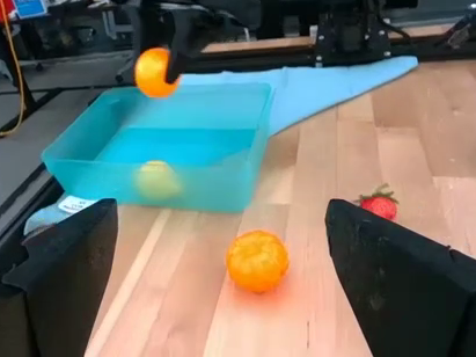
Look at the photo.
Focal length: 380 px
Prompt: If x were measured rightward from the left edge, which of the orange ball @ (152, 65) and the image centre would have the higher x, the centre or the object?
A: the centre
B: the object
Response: A

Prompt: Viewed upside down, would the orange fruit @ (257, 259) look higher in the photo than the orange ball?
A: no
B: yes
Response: B

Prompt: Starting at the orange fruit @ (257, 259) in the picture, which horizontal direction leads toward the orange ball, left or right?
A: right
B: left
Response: B

